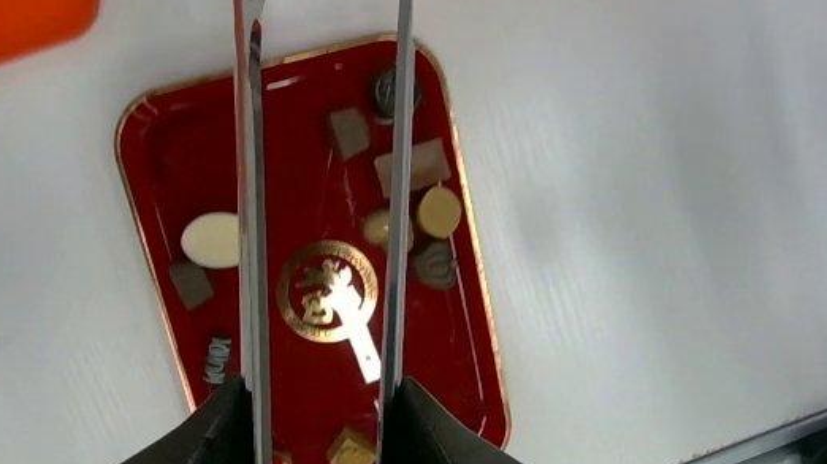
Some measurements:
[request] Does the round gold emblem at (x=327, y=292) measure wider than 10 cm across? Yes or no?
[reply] No.
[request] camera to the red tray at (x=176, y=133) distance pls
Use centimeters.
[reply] 32.1 cm.
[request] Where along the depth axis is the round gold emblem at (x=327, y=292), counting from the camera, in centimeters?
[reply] 34.1 cm.
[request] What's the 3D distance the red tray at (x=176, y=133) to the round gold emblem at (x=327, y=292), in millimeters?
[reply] 114 mm.
